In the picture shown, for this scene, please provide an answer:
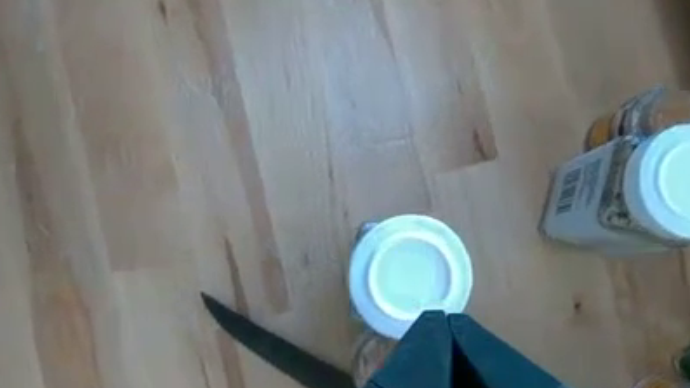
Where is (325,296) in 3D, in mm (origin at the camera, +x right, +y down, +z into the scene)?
(-10, 56, 302)

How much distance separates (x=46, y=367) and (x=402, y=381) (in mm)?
285

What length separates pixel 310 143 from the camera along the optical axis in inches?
12.30

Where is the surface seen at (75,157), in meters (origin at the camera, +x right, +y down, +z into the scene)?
(-0.141, -0.018, 0.311)

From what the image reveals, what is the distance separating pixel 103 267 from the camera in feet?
0.997

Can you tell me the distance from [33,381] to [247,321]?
4.44 inches

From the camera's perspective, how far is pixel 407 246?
20.0cm

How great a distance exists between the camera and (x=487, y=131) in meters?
0.313

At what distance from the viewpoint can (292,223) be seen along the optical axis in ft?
1.007

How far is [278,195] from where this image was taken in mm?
309

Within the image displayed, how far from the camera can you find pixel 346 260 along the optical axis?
305mm

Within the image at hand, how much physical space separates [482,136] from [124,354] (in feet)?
0.737

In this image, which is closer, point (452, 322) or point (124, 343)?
point (452, 322)

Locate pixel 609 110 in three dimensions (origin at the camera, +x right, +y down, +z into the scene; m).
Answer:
(0.152, -0.048, 0.314)

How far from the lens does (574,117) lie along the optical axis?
1.031 ft

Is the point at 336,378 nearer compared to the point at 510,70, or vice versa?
the point at 336,378

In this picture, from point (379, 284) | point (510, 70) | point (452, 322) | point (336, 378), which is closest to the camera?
point (452, 322)

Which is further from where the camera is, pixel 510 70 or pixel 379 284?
pixel 510 70

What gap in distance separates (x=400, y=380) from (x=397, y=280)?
126mm

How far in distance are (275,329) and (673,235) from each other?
19.7 centimetres

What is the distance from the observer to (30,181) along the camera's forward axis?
309 millimetres

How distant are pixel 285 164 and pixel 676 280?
231 mm

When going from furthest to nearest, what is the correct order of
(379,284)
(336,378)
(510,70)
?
1. (510,70)
2. (336,378)
3. (379,284)
